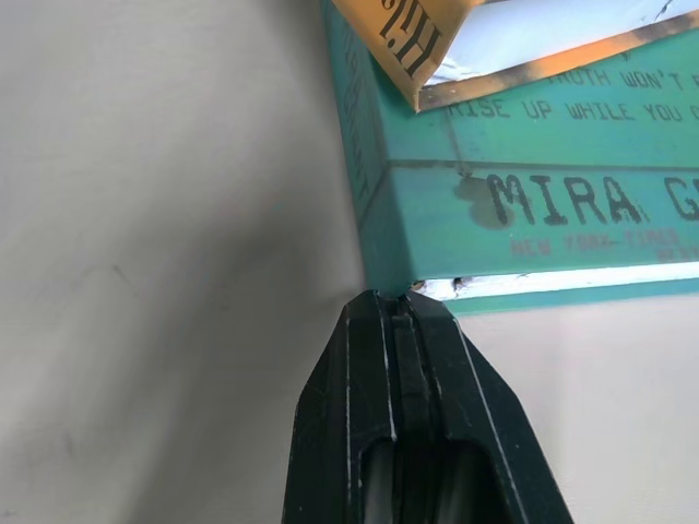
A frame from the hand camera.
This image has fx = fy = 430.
What distance is there between pixel (x=507, y=71) and pixel (x=577, y=107)? [mm] Tell me briefly. Answer: Pixel (x=577, y=107) lies at a distance from pixel (x=507, y=71) of about 22 millimeters.
In this photo, does pixel (x=182, y=408) lie less than 200 millimeters from the point the shot was taken from? Answer: yes
Which is the closer of the two, pixel (x=694, y=82) or pixel (x=37, y=273)? Tell me briefly. Answer: Pixel (x=694, y=82) and pixel (x=37, y=273) differ in depth, and the closer of them is pixel (x=37, y=273).
When you look at this photo, can you tell me which of the two, pixel (x=577, y=107) or pixel (x=446, y=239), is positioned farther away from the camera that took it? Tell me briefly. Answer: Between pixel (x=577, y=107) and pixel (x=446, y=239), the object deeper in the scene is pixel (x=577, y=107).
Is pixel (x=507, y=71) less than 200 millimeters away from where the picture was taken? Answer: yes
Pixel (x=182, y=408) and pixel (x=37, y=273): distance? [mm] Tell me briefly. Answer: The direct distance between pixel (x=182, y=408) and pixel (x=37, y=273) works out to 50 millimeters.
How far off is pixel (x=205, y=374) from whoever took this picture? [mm] Tell me briefly. Answer: From the lens, pixel (x=205, y=374) is about 100 millimeters away.
Let me check the distance from pixel (x=694, y=82) to pixel (x=205, y=374). [mm] Tell me briefly. Answer: Pixel (x=694, y=82) and pixel (x=205, y=374) are 158 millimeters apart.
